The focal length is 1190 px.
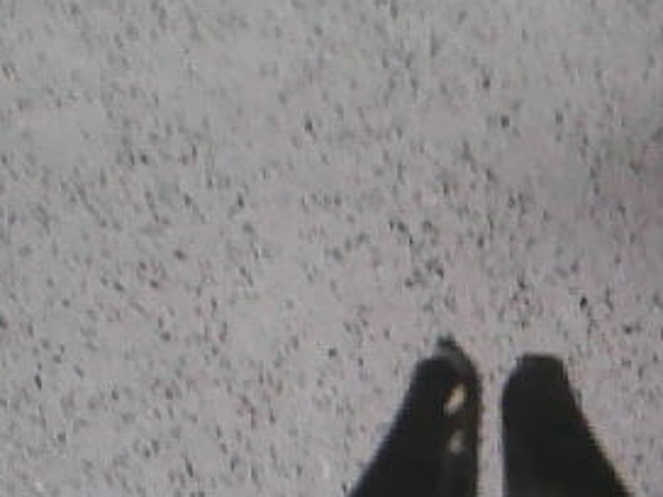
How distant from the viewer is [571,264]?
0.974 ft

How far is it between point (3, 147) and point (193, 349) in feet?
0.257

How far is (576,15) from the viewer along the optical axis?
300mm

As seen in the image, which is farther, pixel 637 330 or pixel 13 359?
pixel 13 359

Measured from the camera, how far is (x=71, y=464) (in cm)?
32.9

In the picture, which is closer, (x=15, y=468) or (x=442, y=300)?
(x=442, y=300)

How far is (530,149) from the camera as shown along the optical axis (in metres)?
0.301

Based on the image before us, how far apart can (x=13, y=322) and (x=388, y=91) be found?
0.385 feet

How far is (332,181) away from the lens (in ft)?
1.032

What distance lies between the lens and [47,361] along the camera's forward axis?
332 millimetres

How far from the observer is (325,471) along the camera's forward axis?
0.311m

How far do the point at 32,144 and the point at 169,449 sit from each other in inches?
3.56

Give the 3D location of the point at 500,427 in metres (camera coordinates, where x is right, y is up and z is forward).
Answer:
(0.014, -0.015, 0.099)

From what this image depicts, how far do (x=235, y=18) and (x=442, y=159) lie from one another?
0.070 meters

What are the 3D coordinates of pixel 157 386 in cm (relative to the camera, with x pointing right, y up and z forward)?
(-4.4, -3.5, 32.4)

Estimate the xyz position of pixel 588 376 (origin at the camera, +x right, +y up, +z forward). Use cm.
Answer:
(6.3, -3.2, 29.4)

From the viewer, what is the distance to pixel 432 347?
305mm

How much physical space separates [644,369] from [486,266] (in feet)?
0.153

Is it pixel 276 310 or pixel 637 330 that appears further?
pixel 276 310

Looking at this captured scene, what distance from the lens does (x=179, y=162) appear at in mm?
326

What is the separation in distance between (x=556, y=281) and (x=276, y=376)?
0.249 feet
